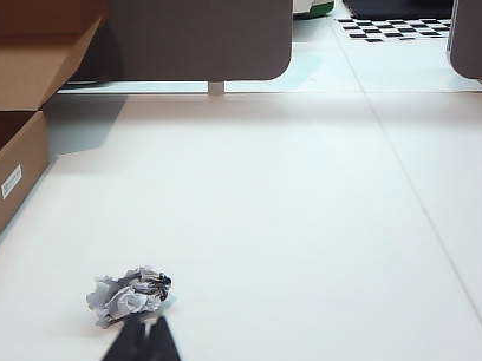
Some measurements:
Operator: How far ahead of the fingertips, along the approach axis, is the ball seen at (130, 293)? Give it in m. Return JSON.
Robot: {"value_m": 0.177}
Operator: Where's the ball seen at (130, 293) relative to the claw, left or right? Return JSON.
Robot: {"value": "left"}
